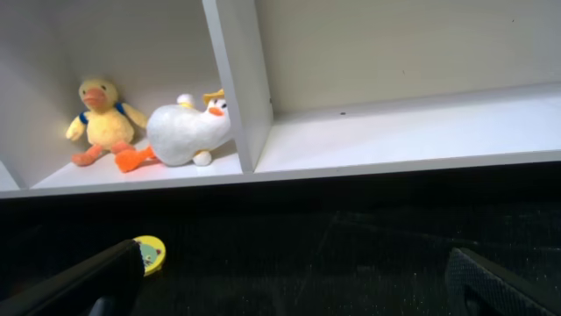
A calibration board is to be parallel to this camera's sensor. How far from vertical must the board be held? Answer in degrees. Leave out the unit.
26
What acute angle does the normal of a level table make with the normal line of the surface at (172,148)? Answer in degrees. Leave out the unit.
89
